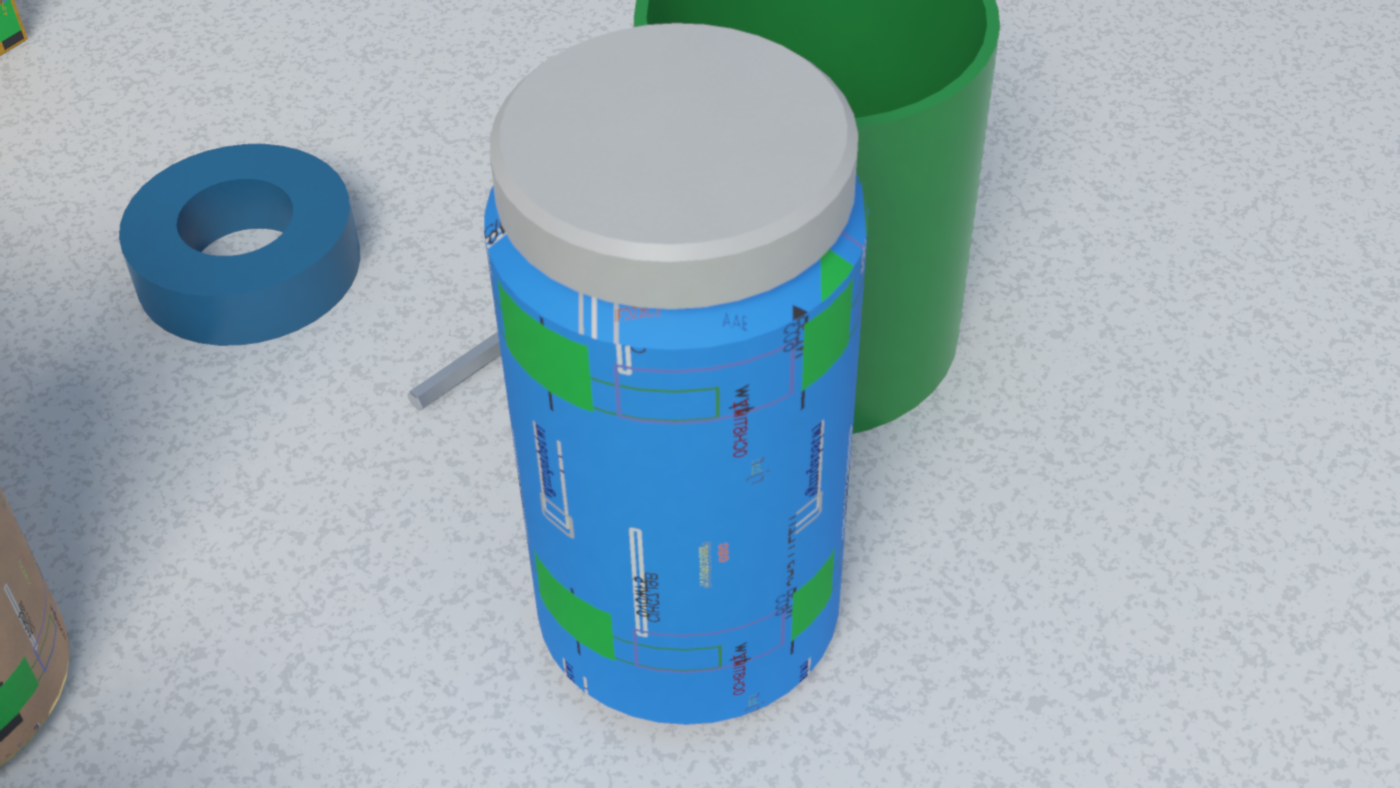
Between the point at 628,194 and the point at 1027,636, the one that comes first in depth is the point at 628,194.
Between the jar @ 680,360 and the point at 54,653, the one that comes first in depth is the jar @ 680,360.
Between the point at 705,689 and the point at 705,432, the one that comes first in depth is the point at 705,432.
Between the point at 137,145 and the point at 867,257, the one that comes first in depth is the point at 867,257.
